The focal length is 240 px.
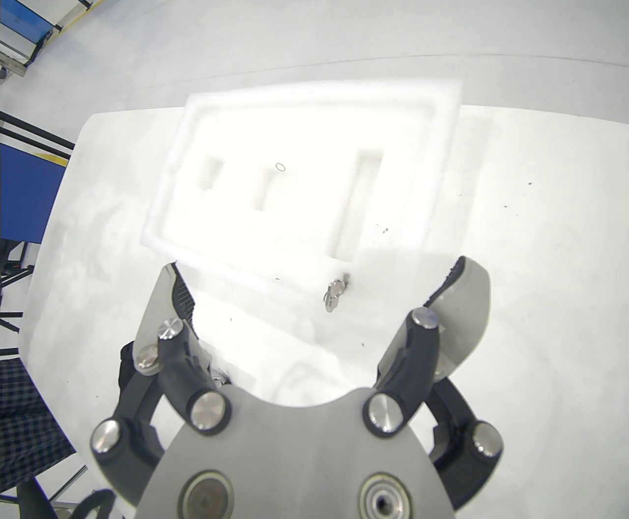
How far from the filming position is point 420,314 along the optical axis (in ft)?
0.27

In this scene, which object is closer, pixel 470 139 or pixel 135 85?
pixel 470 139

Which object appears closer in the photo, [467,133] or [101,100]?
[467,133]

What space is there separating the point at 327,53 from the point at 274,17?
0.50 metres

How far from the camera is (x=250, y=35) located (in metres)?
1.29

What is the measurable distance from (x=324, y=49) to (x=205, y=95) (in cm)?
110.8

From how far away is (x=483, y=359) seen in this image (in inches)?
6.56

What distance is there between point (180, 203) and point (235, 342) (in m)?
0.18

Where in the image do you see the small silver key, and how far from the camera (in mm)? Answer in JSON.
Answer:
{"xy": [334, 295], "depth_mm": 170}

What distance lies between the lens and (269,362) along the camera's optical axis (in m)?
0.24

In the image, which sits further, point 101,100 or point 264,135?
point 101,100

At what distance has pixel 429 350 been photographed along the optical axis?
72 mm

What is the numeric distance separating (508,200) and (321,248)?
0.15m

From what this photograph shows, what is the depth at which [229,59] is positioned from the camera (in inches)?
51.74

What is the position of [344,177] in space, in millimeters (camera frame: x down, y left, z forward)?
(-61, -34, 204)

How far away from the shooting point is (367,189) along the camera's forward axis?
0.649 feet

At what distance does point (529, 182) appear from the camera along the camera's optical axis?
6.75 inches

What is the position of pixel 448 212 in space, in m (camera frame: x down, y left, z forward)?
(-0.030, -0.121, 0.194)
